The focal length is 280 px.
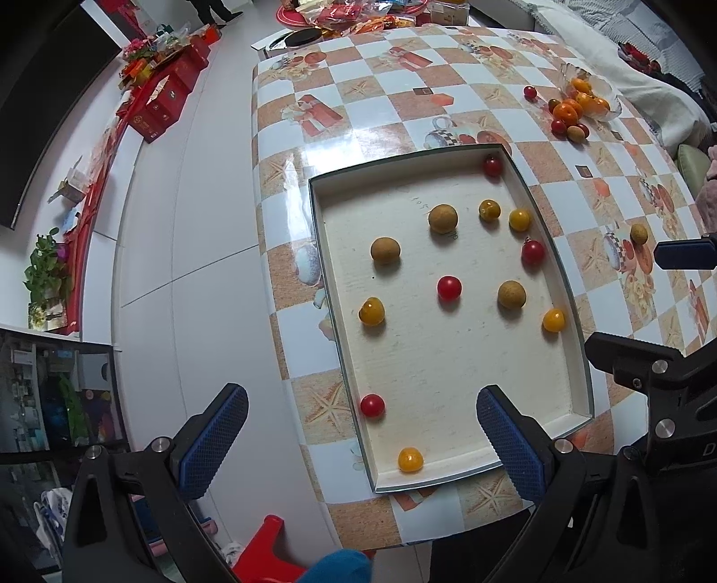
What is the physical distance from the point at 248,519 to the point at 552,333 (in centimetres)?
113.8

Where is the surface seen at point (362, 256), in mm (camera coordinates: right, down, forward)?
(1, -46, 255)

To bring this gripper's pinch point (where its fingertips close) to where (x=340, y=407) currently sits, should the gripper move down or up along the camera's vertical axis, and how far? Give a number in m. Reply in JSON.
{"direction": "down", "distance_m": 0.055}

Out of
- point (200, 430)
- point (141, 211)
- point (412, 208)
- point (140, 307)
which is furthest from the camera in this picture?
point (141, 211)

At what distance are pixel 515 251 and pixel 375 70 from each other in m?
0.35

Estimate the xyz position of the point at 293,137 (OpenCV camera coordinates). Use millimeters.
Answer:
(-87, -215, 298)

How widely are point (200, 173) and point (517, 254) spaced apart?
53.80 inches

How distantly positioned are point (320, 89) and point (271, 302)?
326mm

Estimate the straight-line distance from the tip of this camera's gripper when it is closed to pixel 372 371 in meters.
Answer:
0.11

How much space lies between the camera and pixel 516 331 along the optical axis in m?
0.22

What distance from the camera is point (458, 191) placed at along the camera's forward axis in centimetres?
25.4

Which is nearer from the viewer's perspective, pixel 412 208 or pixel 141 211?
pixel 412 208

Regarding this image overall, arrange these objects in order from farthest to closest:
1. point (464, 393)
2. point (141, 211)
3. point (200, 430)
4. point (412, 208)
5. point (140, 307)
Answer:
point (141, 211) > point (140, 307) > point (412, 208) > point (464, 393) > point (200, 430)

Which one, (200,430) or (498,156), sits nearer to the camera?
(200,430)

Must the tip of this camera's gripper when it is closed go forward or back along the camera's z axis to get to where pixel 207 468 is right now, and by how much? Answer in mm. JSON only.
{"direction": "back", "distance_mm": 63}

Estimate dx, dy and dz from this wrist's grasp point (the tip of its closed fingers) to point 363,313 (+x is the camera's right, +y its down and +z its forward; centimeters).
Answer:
(0.2, -2.9, 9.4)

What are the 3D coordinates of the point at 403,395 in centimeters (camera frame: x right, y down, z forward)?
(3.7, 7.7, 22.7)

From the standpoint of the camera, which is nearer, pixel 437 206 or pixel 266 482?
pixel 437 206

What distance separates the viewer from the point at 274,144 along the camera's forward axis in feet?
0.98

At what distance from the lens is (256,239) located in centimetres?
92.6

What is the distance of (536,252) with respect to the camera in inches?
8.46

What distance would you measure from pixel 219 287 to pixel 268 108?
74.3 cm

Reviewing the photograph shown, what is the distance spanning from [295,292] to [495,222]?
0.21 metres

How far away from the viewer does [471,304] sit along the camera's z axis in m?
0.23

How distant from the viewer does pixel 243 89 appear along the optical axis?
1159 millimetres

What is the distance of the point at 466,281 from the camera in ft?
0.78

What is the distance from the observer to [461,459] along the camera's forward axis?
0.21 metres
